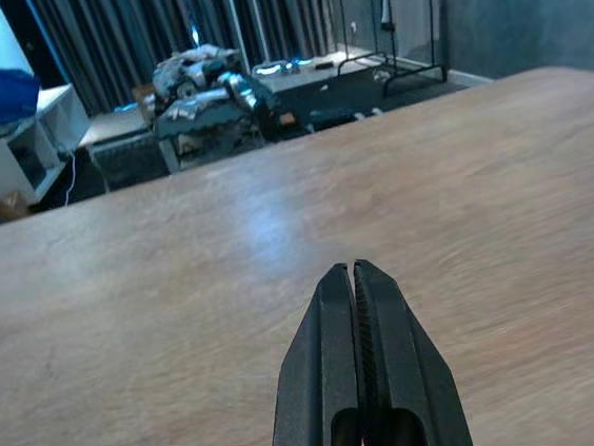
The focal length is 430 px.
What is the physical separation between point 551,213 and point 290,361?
29.9cm

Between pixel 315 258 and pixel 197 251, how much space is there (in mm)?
110

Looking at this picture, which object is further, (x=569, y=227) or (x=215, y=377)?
(x=569, y=227)

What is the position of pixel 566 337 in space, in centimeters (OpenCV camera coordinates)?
(13.6, 5.8, 21.3)

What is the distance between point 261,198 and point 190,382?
0.222m

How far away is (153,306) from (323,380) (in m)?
0.270

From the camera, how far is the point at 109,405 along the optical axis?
241mm

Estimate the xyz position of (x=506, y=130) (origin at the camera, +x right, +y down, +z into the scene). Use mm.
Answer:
(227, -101, 457)

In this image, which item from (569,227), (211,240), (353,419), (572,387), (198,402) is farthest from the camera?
(211,240)

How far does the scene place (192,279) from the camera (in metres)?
0.333

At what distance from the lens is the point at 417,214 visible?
0.346 m

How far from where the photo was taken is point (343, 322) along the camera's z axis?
80mm

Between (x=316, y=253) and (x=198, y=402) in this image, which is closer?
(x=198, y=402)

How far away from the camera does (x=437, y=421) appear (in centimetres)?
6.7

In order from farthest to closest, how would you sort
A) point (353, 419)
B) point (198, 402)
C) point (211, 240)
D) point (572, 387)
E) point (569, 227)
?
point (211, 240), point (569, 227), point (198, 402), point (572, 387), point (353, 419)

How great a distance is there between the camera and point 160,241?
15.68 inches

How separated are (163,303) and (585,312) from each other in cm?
26.8

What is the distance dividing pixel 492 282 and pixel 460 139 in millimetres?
244

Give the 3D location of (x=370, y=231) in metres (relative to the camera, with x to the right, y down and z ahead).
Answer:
(0.058, 0.007, 0.339)

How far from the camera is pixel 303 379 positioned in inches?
2.83

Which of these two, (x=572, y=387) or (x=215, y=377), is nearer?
(x=572, y=387)

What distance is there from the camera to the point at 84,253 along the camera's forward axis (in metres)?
0.412

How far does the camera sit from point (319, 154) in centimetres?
50.5
